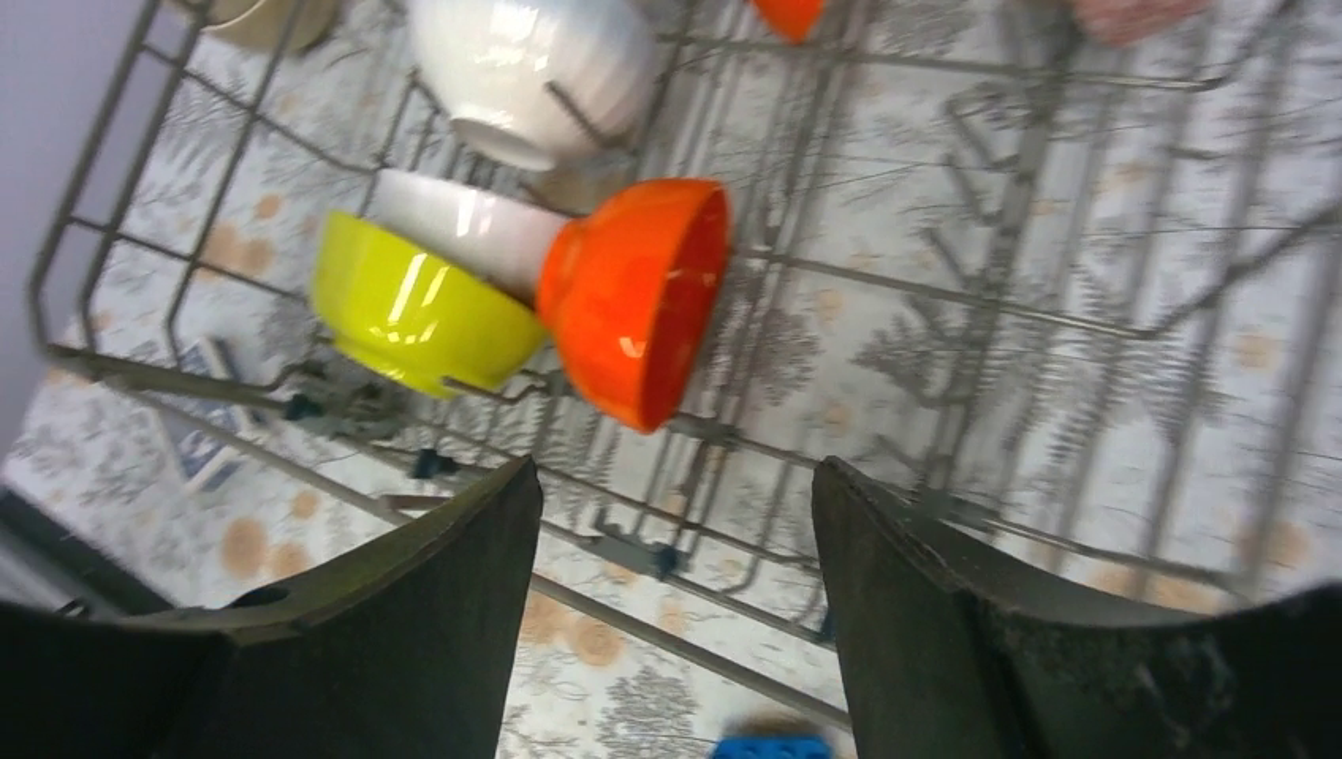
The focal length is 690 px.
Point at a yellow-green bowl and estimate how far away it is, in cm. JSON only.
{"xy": [426, 324], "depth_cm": 28.0}
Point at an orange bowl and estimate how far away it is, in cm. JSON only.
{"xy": [630, 275], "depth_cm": 24.5}
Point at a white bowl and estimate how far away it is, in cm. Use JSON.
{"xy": [496, 46], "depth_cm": 28.1}
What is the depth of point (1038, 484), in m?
0.308
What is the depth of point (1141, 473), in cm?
29.7
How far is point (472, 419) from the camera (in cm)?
40.5
